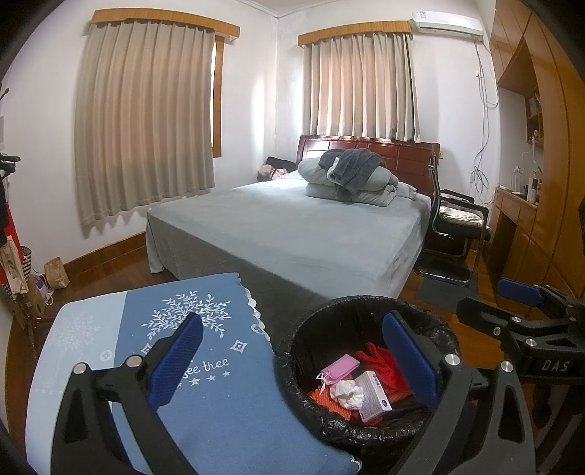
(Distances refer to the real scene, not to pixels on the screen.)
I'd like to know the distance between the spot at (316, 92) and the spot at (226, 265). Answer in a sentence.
The spot at (226, 265) lies at a distance from the spot at (316, 92) of about 100.4in.

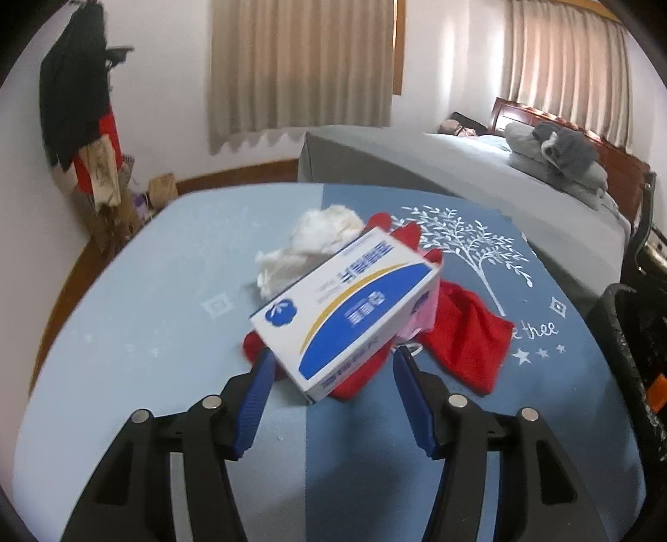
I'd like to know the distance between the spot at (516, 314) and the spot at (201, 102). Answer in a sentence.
The spot at (201, 102) lies at a distance from the spot at (516, 314) of about 81.8in.

